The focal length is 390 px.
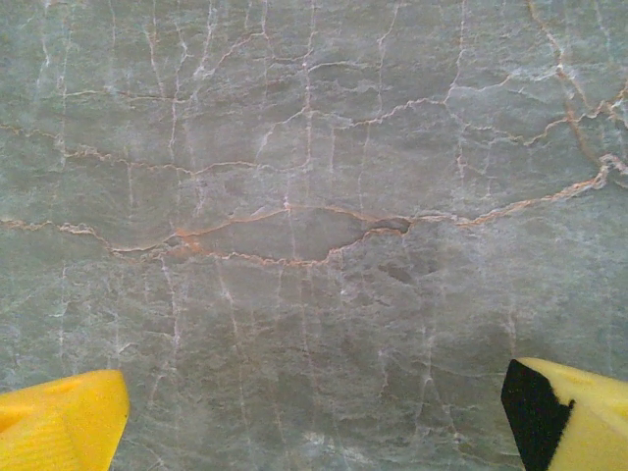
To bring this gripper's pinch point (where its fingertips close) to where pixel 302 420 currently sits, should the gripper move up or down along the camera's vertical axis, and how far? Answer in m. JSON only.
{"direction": "down", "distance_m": 0.020}

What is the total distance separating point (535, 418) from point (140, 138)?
0.450ft

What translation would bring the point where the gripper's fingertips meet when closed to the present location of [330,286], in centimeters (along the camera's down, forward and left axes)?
(-2.0, 2.2, -0.5)

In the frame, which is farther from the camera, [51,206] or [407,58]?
[51,206]

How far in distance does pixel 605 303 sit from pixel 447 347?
0.04 metres

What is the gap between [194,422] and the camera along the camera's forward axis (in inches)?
4.79

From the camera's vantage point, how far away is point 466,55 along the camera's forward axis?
11.2cm

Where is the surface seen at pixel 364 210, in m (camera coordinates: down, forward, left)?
(-0.008, 0.115, -0.016)

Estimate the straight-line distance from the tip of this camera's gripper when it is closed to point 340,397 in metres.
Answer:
0.03

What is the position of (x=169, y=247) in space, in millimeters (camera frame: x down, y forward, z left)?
(4, 127, 46)

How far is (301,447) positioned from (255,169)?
8.6cm

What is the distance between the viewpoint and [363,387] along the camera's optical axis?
112 mm

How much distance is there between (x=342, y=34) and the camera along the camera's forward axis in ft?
0.39

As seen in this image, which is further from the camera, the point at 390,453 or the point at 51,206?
the point at 51,206

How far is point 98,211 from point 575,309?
0.492 feet

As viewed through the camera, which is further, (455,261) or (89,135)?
(89,135)

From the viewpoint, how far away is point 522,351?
0.343 ft

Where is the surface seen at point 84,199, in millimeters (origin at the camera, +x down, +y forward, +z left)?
(-13, 134, 78)

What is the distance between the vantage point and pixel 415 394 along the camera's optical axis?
10.9cm

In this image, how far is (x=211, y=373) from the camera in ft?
0.40

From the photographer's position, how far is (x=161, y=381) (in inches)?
4.90

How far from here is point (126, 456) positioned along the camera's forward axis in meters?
0.13

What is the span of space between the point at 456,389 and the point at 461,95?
84 millimetres

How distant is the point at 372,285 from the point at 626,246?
6.7 cm

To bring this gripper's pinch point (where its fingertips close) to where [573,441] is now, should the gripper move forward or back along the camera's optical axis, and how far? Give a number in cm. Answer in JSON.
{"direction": "back", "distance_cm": 2.3}
